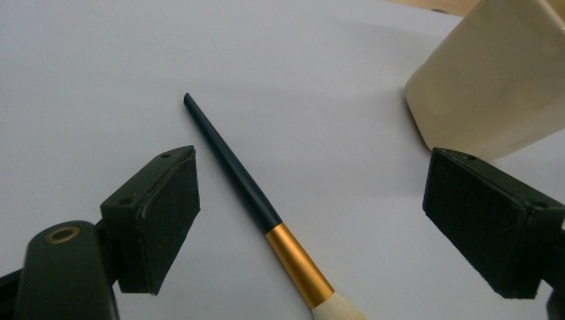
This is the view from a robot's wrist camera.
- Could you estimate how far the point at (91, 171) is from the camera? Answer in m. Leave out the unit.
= 0.160
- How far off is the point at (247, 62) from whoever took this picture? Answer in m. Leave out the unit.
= 0.230
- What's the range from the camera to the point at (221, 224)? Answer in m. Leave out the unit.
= 0.167
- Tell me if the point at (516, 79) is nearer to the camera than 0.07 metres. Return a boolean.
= False
